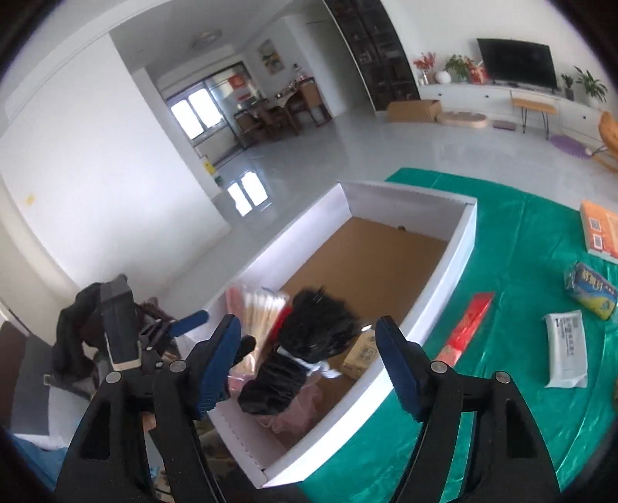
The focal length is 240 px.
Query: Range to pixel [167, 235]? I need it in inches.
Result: It's roughly 67.9 inches from the lens.
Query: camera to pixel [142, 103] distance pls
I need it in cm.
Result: Approximately 120.6 centimeters.
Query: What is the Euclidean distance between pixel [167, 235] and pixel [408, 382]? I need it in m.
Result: approx 2.039 meters
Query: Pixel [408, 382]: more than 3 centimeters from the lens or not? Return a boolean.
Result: True
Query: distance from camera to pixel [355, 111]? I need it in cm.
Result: It's 348.5 centimeters away.
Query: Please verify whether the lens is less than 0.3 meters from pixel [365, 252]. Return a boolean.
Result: False
